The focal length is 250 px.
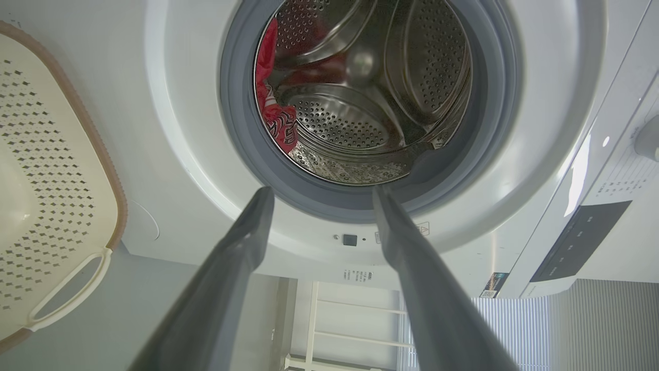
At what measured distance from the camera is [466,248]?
1.205 feet

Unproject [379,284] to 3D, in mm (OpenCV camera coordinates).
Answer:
(89, 182, 439)

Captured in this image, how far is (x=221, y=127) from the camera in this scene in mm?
347

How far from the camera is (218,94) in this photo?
323 millimetres

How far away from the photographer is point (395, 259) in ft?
0.26

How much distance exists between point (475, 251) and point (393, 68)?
1.469 ft

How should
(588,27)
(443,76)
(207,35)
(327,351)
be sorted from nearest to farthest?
(588,27)
(207,35)
(443,76)
(327,351)

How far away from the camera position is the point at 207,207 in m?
0.40

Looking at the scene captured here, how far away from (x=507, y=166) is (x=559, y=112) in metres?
0.08

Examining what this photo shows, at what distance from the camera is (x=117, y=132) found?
0.35 m

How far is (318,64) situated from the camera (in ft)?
2.11

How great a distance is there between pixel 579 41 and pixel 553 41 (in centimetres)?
2.2

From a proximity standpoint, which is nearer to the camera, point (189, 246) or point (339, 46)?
point (189, 246)

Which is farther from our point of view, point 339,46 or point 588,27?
point 339,46

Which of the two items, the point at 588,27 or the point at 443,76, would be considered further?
the point at 443,76

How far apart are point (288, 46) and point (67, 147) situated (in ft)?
1.61

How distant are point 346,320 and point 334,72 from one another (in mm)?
1832

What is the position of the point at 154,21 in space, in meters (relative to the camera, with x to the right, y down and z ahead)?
(-0.192, -0.175, 0.274)

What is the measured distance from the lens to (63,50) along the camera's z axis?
0.30 m

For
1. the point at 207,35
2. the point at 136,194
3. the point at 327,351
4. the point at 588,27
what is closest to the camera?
the point at 588,27

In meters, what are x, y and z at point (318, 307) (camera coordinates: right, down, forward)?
(-0.067, 0.974, 1.918)

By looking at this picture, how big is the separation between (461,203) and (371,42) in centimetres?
43.7

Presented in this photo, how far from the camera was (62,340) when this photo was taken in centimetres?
40.0
